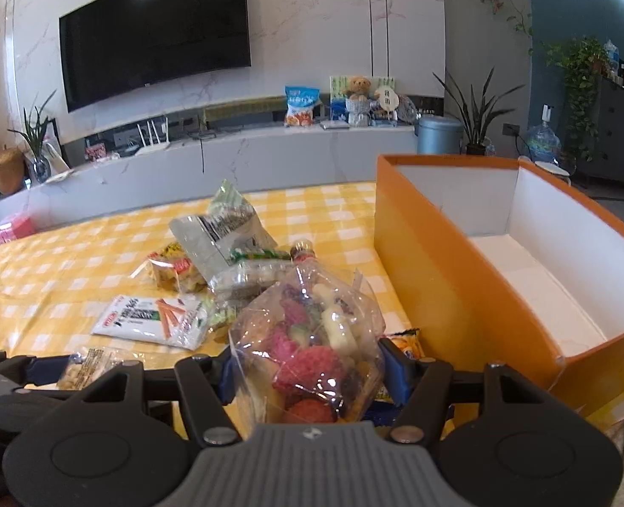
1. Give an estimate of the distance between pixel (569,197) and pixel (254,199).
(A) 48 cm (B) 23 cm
A
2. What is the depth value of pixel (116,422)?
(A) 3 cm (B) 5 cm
B
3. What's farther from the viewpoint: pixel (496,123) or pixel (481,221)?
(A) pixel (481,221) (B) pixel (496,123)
B
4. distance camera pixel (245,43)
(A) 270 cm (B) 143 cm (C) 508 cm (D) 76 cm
B
